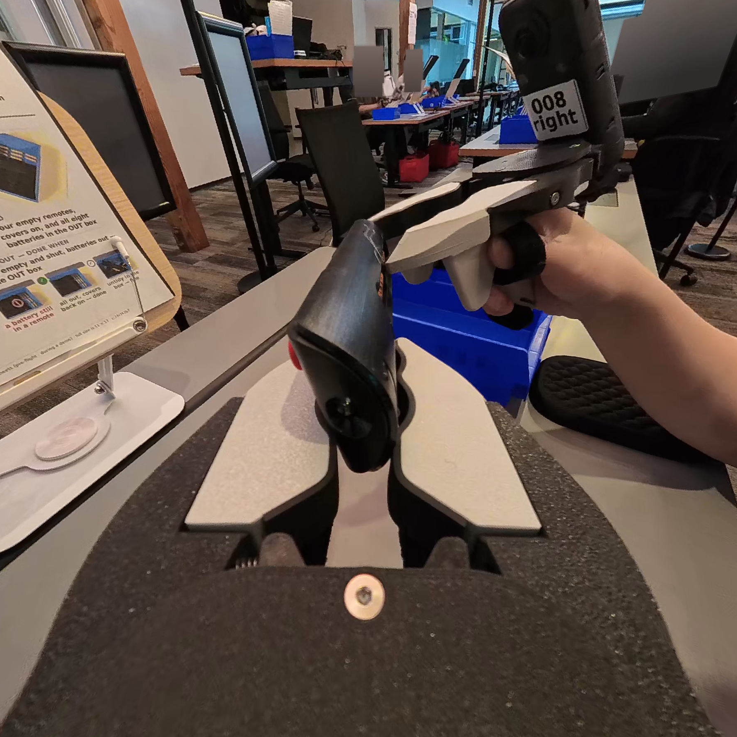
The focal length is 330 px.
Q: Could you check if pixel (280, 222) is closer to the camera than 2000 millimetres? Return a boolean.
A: false
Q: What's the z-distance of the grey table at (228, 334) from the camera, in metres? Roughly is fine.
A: 0.58 metres
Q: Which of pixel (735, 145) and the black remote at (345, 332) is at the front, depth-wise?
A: the black remote at (345, 332)
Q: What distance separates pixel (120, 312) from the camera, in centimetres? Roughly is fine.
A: 34 centimetres
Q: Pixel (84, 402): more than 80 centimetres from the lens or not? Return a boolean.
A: false
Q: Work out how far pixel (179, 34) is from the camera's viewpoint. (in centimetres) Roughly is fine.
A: 391 centimetres
